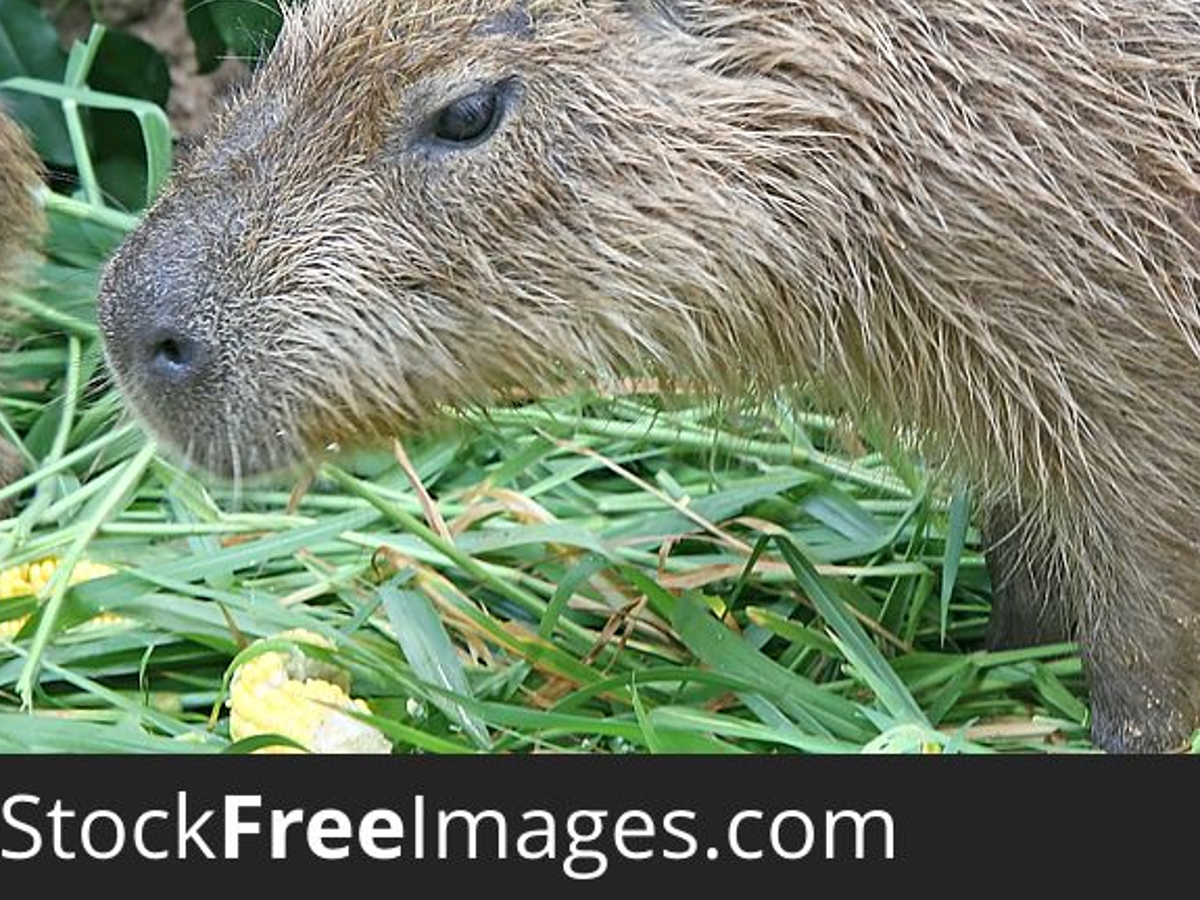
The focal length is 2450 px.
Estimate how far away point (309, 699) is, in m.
2.852
